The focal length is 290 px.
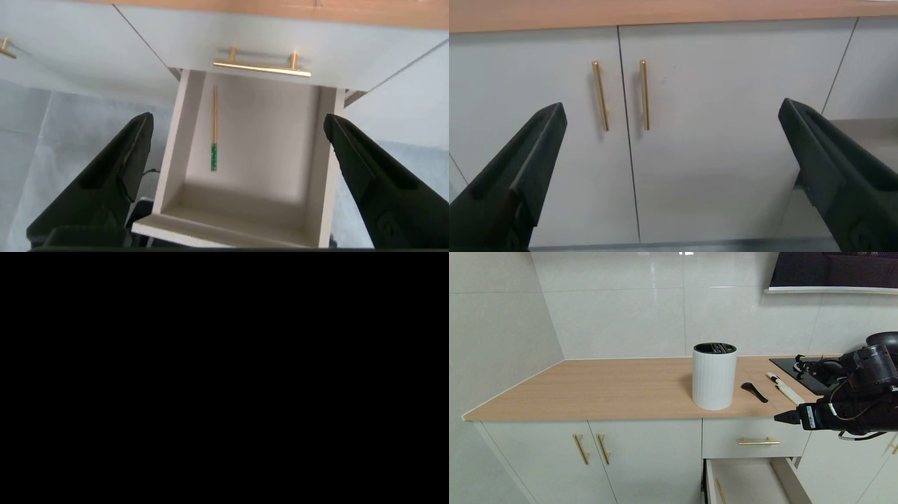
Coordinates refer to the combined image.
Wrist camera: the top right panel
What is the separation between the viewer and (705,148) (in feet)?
2.132

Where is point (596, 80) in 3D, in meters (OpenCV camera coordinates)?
(-0.135, -0.079, 0.490)

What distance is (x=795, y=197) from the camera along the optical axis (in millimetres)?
786

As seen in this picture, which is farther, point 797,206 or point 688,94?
point 797,206

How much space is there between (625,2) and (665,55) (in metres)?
0.125

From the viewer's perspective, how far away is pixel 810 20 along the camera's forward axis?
49.3cm

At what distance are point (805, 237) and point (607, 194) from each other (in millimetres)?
627

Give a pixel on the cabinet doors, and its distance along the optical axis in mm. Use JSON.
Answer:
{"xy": [725, 137], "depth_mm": 635}

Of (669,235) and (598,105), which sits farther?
(669,235)

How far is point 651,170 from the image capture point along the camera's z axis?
26.73 inches

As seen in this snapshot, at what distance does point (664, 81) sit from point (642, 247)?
64.6 centimetres

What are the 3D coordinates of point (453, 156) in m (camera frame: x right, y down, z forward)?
(-0.494, 0.069, 0.606)

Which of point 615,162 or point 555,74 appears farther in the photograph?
point 615,162

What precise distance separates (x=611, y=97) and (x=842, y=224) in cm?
49.5

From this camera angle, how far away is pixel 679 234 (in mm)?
850

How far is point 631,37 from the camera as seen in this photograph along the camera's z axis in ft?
1.568

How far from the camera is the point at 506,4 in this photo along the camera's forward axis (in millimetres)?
510

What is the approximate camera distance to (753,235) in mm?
886
